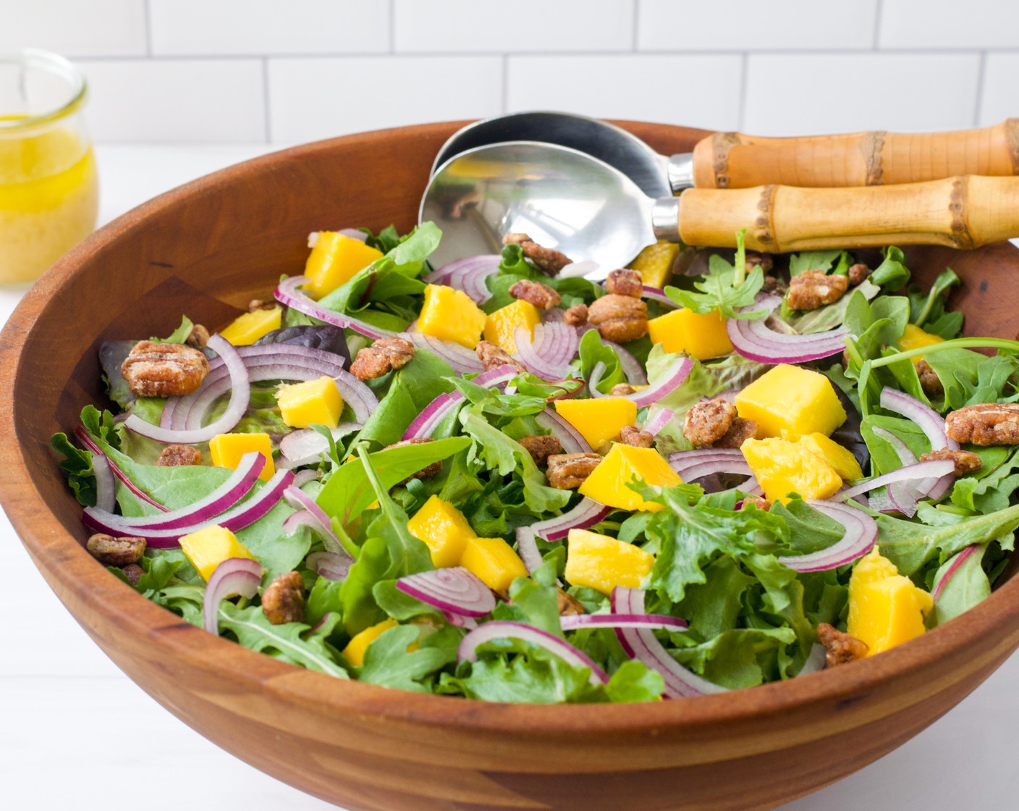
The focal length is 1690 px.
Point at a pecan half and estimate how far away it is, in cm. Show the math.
Pixel: (163, 369)
Endpoints: (120, 369), (208, 369)
Size in the image = 208 - 120 = 88 px
True size: about 3.1 cm
Depth = focal length * true size / size in the image = 1690 * 3.1 / 88 = 59.5 cm
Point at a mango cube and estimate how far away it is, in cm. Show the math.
Pixel: (884, 604)
Endpoints: (866, 554), (898, 644)
Size in the image = sqrt((898 - 866)^2 + (644 - 554)^2) = 96 px
True size: about 2.8 cm
Depth = focal length * true size / size in the image = 1690 * 2.8 / 96 = 49.3 cm
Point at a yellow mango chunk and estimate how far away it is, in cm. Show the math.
Pixel: (791, 403)
Endpoints: (736, 399), (844, 409)
Size in the image = sqrt((844 - 736)^2 + (409 - 399)^2) = 108 px
True size: about 3.8 cm
Depth = focal length * true size / size in the image = 1690 * 3.8 / 108 = 59.5 cm
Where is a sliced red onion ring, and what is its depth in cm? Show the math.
Pixel: (531, 638)
Endpoints: (467, 633), (607, 674)
Size in the image = sqrt((607 - 467)^2 + (674 - 633)^2) = 146 px
True size: about 4.1 cm
Depth = focal length * true size / size in the image = 1690 * 4.1 / 146 = 47.5 cm
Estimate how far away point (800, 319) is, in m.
0.648
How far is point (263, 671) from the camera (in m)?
0.432
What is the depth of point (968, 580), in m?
0.513
